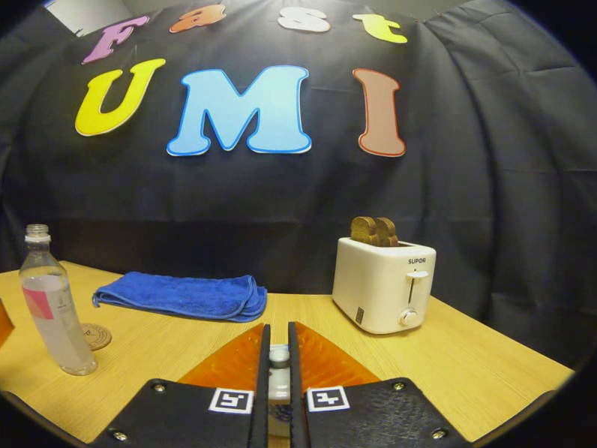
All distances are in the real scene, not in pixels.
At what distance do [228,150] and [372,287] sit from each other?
0.449 m

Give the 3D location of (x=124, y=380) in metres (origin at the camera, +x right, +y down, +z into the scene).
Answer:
(-0.200, 0.215, 0.167)

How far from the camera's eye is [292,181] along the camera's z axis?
54.4cm

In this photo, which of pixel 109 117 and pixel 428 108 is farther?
pixel 428 108

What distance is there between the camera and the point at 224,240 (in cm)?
54.1

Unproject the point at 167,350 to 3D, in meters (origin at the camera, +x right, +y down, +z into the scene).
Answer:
(-0.184, 0.210, 0.264)

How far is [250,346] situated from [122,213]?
0.590 metres

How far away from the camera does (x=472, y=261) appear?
522mm

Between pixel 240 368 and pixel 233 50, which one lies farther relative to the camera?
pixel 233 50

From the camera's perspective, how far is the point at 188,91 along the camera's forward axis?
1.646 ft

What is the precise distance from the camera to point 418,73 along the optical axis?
583mm

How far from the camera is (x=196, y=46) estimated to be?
19.79 inches

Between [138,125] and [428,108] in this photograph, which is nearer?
[138,125]

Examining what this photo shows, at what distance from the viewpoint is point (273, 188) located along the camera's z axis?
0.540 meters

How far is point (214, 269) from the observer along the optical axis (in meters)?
0.547

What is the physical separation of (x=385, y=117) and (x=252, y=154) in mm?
385

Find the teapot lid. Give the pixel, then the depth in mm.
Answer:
(280,356), 104 mm

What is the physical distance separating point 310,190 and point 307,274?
0.227 metres
